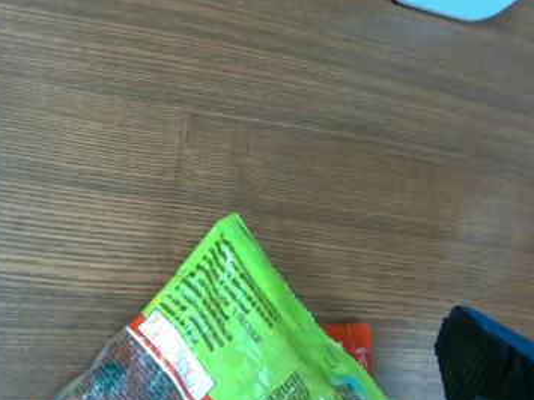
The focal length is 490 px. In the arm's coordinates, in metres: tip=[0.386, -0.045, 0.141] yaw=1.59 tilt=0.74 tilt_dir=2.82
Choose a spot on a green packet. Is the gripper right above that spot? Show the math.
Green packet: pixel (223, 363)
Where the gripper would land: (103, 300)
Error right in the image ≈ 0.053 m
Error up in the image ≈ -0.027 m
Image right, in the arm's axes = (cos(yaw), sin(yaw)) = (cos(1.59), sin(1.59)) = (-0.019, 1.000)
Image up, in the arm's axes = (-sin(yaw), cos(yaw)) = (-1.000, -0.019)
Move = error right × image right + error up × image up = 0.053 × (-0.019, 1.000) + (-0.027) × (-1.000, -0.019) = (0.026, 0.054) m
Target = tip + move = (0.386, -0.045) + (0.026, 0.054) = (0.412, 0.009) m
Length of the move = √(0.026² + 0.054²) = 0.060 m
Lined up (within 0.02 m)? 0.060 ≥ 0.02, so no
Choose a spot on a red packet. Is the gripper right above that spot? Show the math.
Red packet: pixel (351, 333)
Where the gripper would land: (103, 300)
Error right in the image ≈ 0.137 m
Error up in the image ≈ -0.017 m
Image right, in the arm's axes = (cos(yaw), sin(yaw)) = (cos(1.59), sin(1.59)) = (-0.019, 1.000)
Image up, in the arm's axes = (-sin(yaw), cos(yaw)) = (-1.000, -0.019)
Move = error right × image right + error up × image up = 0.137 × (-0.019, 1.000) + (-0.017) × (-1.000, -0.019) = (0.014, 0.137) m
Target = tip + move = (0.386, -0.045) + (0.014, 0.137) = (0.400, 0.092) m
Length of the move = √(0.014² + 0.137²) = 0.138 m
Lined up (within 0.02 m)? 0.138 ≥ 0.02, so no
